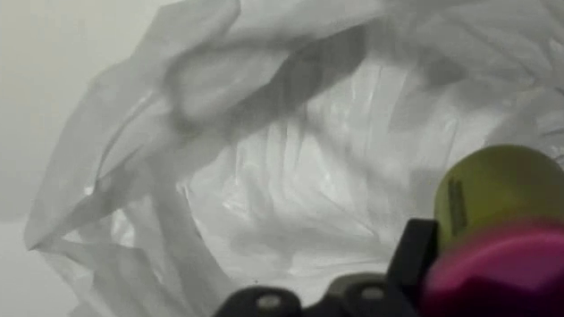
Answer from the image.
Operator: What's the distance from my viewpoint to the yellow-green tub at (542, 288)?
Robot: 12.5 centimetres or so.
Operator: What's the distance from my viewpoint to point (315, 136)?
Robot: 26.1 centimetres or so.
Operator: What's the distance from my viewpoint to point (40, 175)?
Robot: 34.1 centimetres or so.
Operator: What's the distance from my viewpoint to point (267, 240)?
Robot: 27.5 centimetres or so.
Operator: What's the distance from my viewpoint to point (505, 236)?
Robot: 12.6 centimetres or so.
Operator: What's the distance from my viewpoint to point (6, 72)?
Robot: 32.2 centimetres or so.
